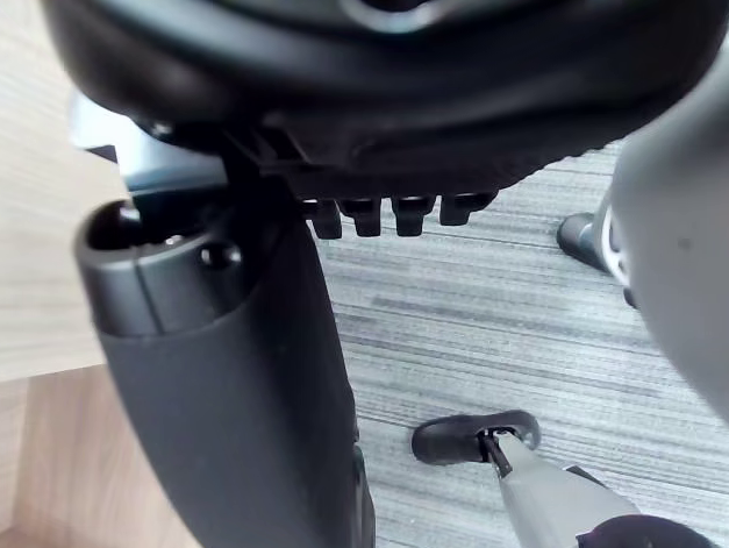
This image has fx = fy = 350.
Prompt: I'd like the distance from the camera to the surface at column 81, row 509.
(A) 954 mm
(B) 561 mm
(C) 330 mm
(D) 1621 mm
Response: B

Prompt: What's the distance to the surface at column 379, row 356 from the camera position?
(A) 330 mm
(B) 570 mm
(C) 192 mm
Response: B

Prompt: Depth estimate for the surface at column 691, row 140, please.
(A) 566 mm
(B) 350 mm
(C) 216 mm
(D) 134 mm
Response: D

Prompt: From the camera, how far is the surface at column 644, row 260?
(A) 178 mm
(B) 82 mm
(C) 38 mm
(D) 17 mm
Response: A

